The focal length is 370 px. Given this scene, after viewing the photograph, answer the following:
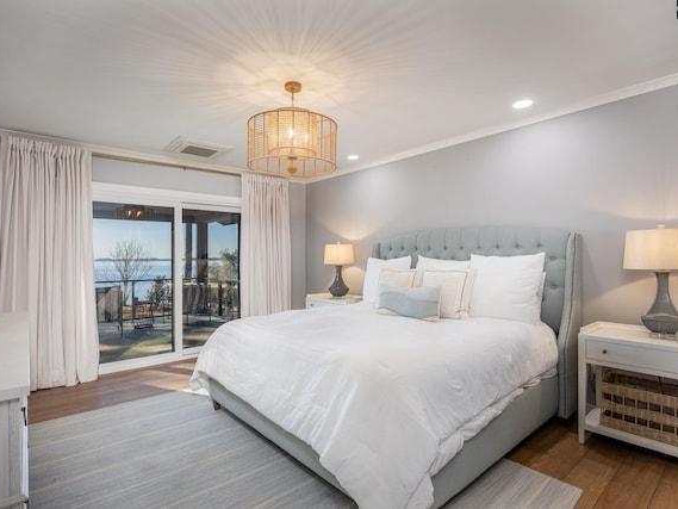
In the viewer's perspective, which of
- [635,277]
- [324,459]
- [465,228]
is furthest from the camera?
[465,228]

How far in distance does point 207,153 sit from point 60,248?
5.76 ft

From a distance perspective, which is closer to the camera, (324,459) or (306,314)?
(324,459)

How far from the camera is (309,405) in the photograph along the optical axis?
6.18ft

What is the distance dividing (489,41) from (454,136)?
1.62m

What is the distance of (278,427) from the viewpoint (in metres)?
2.20

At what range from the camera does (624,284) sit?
272 centimetres

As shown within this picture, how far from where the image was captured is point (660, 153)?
8.44ft

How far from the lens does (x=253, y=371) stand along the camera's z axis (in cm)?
235

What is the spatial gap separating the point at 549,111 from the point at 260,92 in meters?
2.34

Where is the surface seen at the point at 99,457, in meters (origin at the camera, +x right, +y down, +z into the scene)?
(-1.51, 1.27, 2.26)

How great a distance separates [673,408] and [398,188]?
117 inches

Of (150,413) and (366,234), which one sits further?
(366,234)

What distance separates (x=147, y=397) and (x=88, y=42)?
2779 mm

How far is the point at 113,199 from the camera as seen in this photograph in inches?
157

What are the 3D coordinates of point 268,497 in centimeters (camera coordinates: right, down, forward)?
(-37, 126, 189)

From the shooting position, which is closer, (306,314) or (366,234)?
(306,314)

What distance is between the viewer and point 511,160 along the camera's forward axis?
10.9 feet

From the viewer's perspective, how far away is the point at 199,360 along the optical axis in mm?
2902

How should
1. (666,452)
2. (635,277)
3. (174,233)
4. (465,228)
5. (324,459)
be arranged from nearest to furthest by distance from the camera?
(324,459) < (666,452) < (635,277) < (465,228) < (174,233)

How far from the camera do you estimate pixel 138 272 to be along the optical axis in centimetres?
422

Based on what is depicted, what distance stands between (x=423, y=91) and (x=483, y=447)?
2.31 m

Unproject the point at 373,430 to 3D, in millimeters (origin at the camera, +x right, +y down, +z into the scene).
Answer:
(146, 755, 1568)
